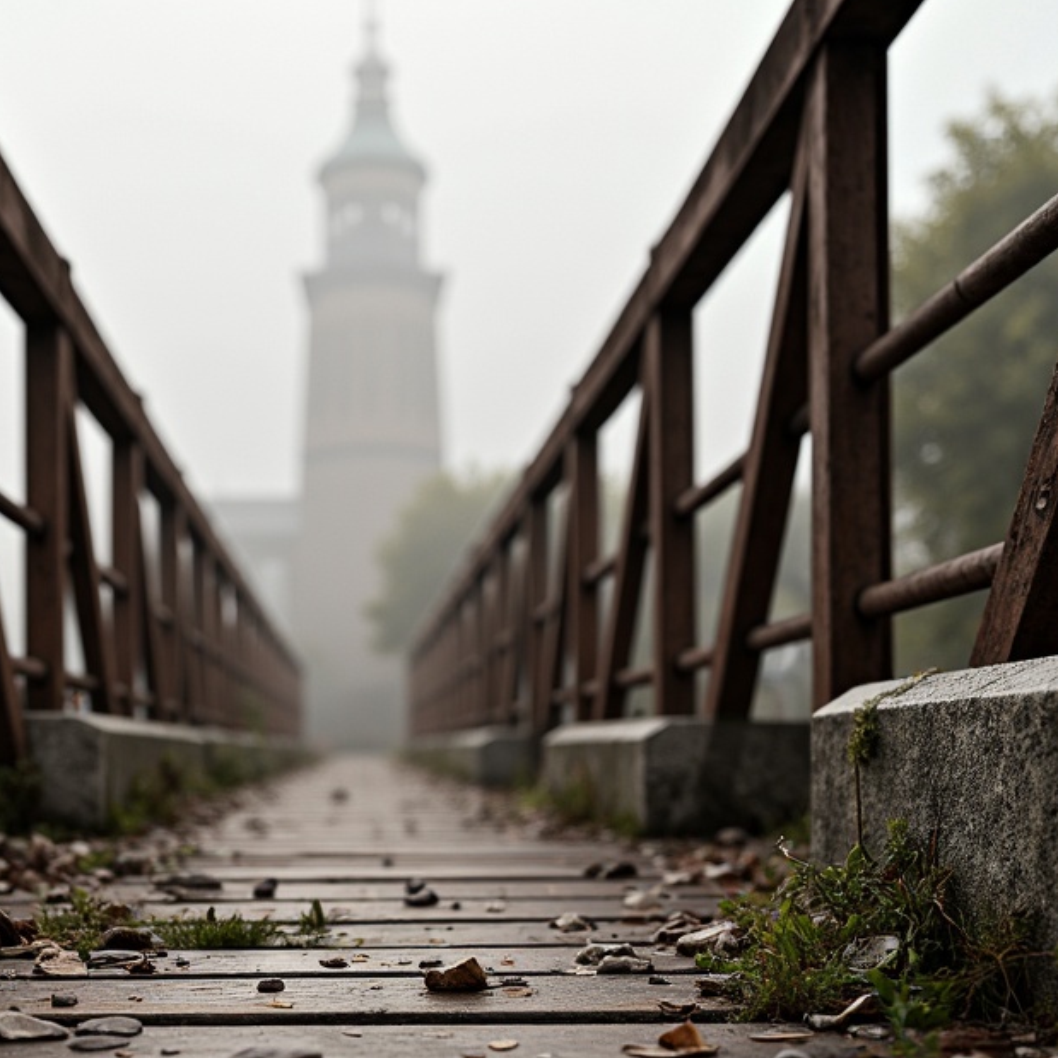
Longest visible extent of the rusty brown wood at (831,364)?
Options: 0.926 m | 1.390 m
0.926 m
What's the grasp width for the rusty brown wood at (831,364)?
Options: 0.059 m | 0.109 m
0.109 m
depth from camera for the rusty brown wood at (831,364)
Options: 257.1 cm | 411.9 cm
257.1 cm
